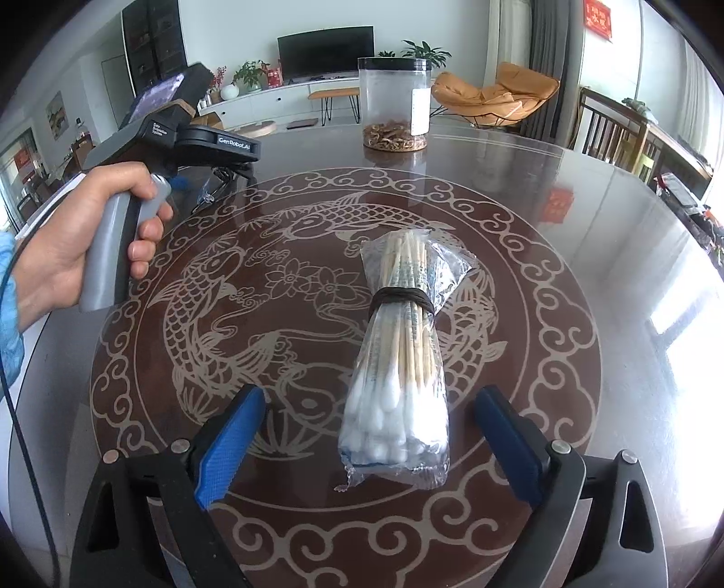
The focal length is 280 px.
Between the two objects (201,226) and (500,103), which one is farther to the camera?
(500,103)

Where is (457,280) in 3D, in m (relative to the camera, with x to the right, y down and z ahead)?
(0.053, -0.017, 0.156)

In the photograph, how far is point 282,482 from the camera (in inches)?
3.74

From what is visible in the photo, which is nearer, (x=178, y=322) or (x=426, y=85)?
(x=178, y=322)

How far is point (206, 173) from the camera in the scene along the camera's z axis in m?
0.317

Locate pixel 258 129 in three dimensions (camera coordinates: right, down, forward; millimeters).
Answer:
(-1024, -1719, 2099)

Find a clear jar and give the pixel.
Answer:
(393,105)

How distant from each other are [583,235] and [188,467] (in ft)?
1.017

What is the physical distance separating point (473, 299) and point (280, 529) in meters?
0.153

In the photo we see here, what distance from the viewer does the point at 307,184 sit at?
25.3 cm

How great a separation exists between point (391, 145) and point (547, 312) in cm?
25.9

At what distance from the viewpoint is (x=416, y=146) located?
29.3cm

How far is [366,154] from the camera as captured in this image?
29.6cm

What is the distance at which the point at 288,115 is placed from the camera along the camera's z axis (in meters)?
2.108

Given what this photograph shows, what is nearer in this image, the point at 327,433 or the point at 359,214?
the point at 327,433

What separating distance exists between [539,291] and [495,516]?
135 millimetres

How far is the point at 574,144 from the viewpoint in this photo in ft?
4.657

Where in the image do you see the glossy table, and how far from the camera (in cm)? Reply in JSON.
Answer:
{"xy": [588, 189], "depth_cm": 26.1}

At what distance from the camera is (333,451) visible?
10.5 cm
